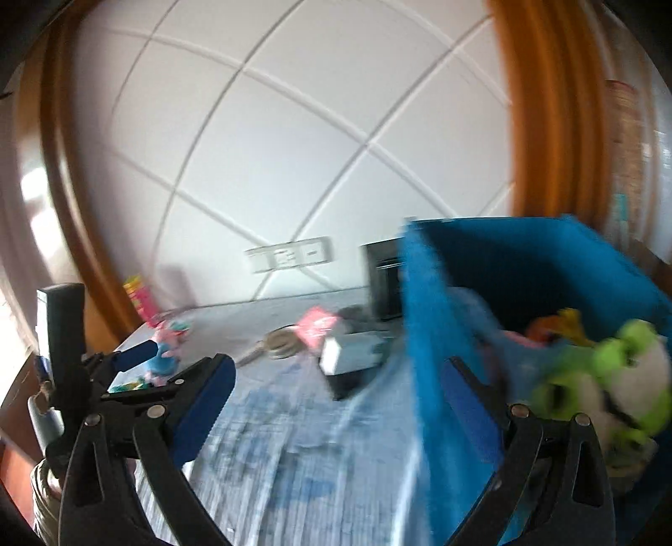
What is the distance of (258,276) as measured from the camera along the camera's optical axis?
2.673ft

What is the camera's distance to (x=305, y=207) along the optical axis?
0.703 m

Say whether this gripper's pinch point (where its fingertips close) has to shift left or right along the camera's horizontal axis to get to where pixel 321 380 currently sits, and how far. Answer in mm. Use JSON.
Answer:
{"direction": "left", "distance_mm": 33}

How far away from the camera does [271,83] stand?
1.687 ft

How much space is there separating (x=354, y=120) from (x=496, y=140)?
1.403ft

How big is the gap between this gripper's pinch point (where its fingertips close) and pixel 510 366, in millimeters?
229

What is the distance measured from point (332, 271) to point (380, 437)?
20.44 inches

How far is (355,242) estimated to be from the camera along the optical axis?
29.79 inches

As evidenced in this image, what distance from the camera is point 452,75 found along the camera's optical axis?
1.593 ft

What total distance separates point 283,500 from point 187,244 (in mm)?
769

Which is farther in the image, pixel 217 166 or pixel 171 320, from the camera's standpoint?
pixel 171 320

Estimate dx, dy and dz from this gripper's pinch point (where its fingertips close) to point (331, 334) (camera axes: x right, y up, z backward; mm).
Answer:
(-11, -66, -376)

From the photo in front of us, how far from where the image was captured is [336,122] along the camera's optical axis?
1.902ft

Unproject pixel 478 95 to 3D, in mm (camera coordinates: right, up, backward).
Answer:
(406, 534, -507)

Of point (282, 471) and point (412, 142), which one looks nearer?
point (282, 471)

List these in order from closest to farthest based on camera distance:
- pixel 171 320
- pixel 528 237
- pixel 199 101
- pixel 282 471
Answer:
1. pixel 282 471
2. pixel 528 237
3. pixel 199 101
4. pixel 171 320

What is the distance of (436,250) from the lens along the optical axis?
46.4 cm

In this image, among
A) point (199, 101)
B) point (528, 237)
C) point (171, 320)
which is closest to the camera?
point (528, 237)

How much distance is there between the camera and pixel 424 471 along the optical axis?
12.73 inches

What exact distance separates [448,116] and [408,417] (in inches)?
29.16

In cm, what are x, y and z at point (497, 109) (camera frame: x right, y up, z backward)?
(47.4, 51.0, -52.2)

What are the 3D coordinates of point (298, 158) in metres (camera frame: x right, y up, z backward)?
(-0.099, 0.333, -0.630)

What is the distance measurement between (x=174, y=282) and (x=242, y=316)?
1.057 ft

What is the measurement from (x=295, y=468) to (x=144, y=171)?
908 mm

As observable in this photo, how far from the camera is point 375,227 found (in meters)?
0.734

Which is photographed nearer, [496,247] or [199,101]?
[496,247]

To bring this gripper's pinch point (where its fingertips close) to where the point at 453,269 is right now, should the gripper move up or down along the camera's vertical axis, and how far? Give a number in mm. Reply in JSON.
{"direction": "up", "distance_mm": 63}
